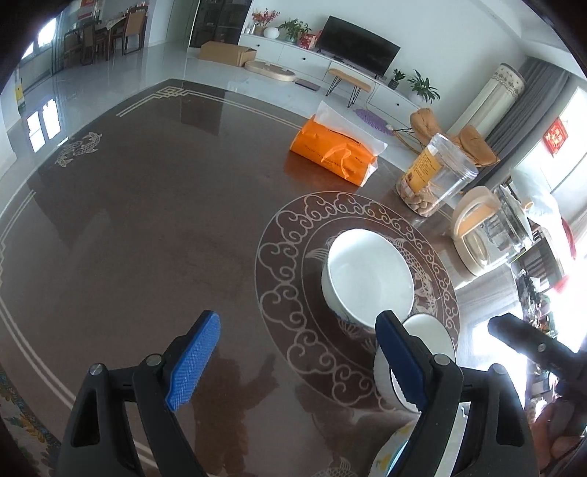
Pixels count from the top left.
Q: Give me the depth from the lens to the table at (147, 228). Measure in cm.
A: 22.1
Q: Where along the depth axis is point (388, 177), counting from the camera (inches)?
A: 17.9
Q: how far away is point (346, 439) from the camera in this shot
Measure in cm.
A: 17.8
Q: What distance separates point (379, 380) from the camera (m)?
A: 0.186
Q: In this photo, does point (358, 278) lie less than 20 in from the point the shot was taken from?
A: Yes
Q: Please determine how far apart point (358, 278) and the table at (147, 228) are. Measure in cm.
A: 25.5
